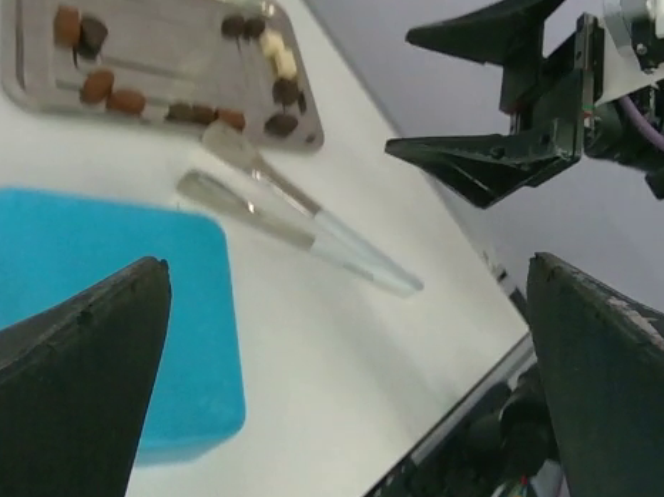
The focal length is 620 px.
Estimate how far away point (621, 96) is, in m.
0.373
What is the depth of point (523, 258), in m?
0.871
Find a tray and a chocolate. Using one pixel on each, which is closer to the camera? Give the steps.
Tray: pixel (178, 53), depth ≈ 69.4 cm
Chocolate: pixel (99, 81), depth ≈ 58.8 cm
Depths: 58.8 < 69.4
Answer: chocolate
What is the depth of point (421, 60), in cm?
90.2
